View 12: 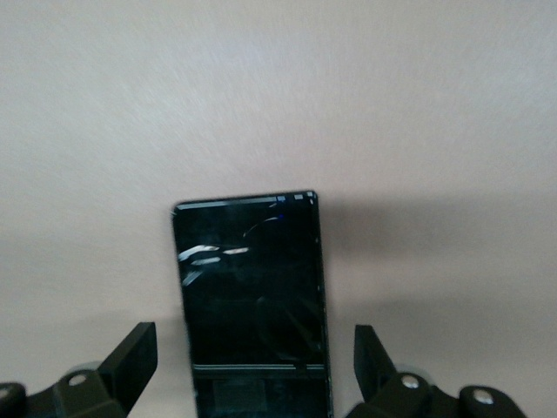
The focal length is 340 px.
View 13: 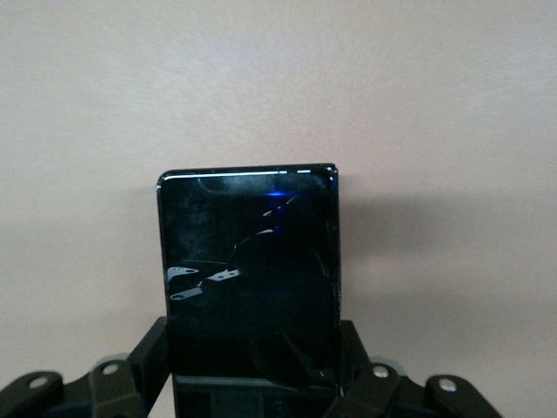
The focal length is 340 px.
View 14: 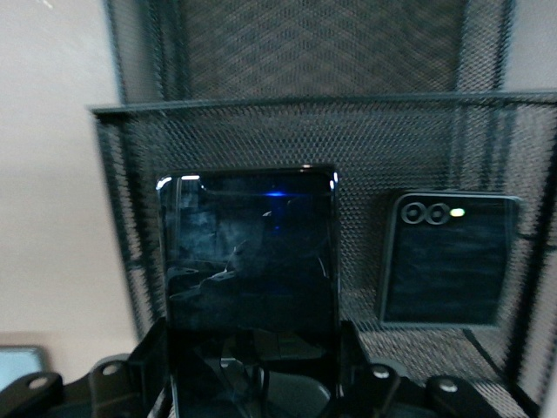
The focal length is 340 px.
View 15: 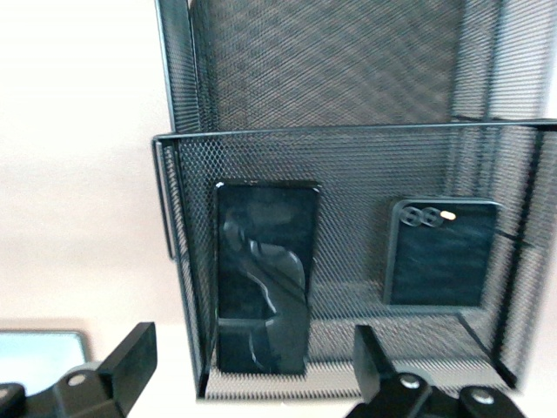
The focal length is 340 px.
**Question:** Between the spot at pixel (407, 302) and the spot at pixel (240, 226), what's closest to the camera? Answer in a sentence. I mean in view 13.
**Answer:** Between the spot at pixel (407, 302) and the spot at pixel (240, 226), the one that comes first in depth is the spot at pixel (240, 226).

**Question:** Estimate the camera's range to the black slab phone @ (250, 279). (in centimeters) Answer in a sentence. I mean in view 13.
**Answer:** The z-distance from the camera to the black slab phone @ (250, 279) is 14.2 cm.

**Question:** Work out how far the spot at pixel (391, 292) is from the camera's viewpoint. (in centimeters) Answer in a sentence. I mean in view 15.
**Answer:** Seen from the camera, the spot at pixel (391, 292) lies at a depth of 24.0 cm.

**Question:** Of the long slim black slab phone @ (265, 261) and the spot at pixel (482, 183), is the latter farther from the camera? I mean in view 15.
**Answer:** Yes

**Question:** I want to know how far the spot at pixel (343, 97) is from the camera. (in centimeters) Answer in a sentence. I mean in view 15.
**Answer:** From where the picture was taken, the spot at pixel (343, 97) is about 33.4 cm away.

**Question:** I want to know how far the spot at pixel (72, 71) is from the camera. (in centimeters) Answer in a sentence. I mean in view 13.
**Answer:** The picture puts the spot at pixel (72, 71) at a depth of 16.9 cm.

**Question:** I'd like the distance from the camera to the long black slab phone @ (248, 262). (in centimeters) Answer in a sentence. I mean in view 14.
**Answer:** Measured from the camera, the long black slab phone @ (248, 262) is 14.5 cm away.

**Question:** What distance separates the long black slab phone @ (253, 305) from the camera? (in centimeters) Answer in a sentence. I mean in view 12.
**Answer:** The picture puts the long black slab phone @ (253, 305) at a depth of 17.1 cm.

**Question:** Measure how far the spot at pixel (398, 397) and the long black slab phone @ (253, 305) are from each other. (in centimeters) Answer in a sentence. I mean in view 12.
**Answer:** The real-world distance between the spot at pixel (398, 397) and the long black slab phone @ (253, 305) is approximately 8.8 cm.

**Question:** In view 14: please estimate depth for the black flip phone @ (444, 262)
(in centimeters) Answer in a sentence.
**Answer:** As far as I can tell, the black flip phone @ (444, 262) is 19.0 cm from the camera.

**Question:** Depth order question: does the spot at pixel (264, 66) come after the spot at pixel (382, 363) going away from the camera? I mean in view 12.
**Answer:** Yes

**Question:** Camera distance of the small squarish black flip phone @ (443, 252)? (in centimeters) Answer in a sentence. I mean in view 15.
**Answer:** As far as I can tell, the small squarish black flip phone @ (443, 252) is 22.9 cm from the camera.

